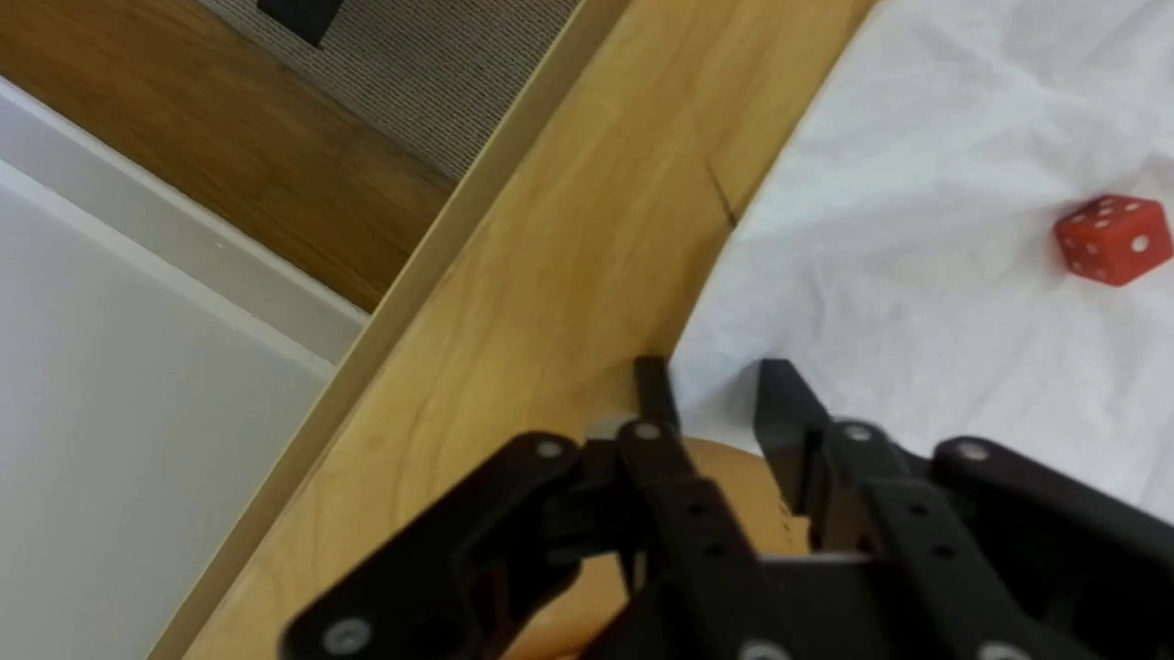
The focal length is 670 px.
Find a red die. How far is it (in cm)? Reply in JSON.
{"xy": [1115, 239], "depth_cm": 15.1}
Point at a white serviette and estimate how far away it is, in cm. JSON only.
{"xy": [918, 311], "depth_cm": 16.8}
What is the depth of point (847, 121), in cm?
15.3
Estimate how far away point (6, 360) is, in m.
0.615
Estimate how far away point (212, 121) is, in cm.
87.7
